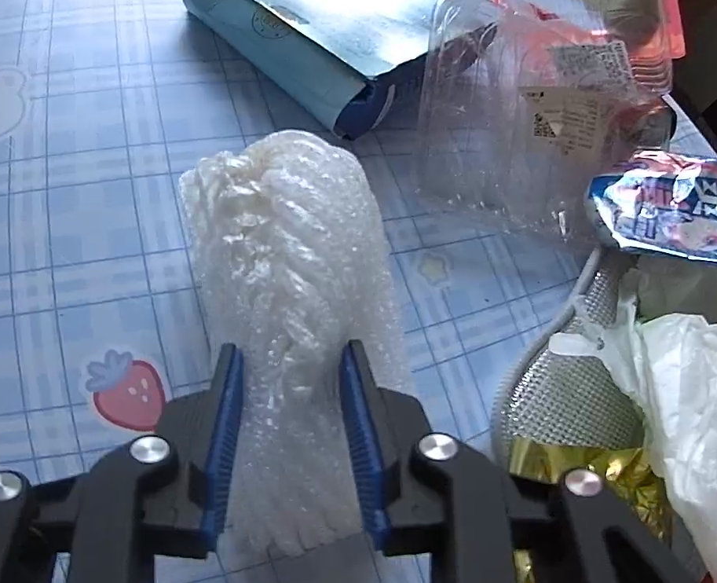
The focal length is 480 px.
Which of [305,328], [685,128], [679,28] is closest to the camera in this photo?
[305,328]

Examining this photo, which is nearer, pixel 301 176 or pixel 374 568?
pixel 301 176

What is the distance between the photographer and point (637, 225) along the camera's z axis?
21.0 centimetres

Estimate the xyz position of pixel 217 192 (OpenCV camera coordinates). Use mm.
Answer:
(-39, -27, 128)

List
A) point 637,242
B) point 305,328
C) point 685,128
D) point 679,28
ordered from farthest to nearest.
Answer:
point 685,128
point 679,28
point 637,242
point 305,328

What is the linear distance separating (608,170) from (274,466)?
23.4cm

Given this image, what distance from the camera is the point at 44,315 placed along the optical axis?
0.14 m

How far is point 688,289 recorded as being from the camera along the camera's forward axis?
20.5 cm

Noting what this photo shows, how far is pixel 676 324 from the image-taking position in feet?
0.48

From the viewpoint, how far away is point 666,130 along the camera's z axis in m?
0.32

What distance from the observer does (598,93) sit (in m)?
0.25

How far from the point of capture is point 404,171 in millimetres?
229

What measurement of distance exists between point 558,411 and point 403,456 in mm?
131

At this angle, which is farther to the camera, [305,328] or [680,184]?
[680,184]

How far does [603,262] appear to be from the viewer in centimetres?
22.6

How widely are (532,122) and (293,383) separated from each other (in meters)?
0.20

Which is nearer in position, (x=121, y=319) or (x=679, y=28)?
(x=121, y=319)

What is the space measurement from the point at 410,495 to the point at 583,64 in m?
0.27

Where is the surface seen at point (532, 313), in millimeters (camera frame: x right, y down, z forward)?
(86, 12, 229)

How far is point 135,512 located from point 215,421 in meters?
0.03

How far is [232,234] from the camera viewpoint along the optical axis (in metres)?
0.12

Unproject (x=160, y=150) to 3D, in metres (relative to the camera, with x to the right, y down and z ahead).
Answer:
(-0.081, -0.058, 0.181)

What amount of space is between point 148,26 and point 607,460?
304mm
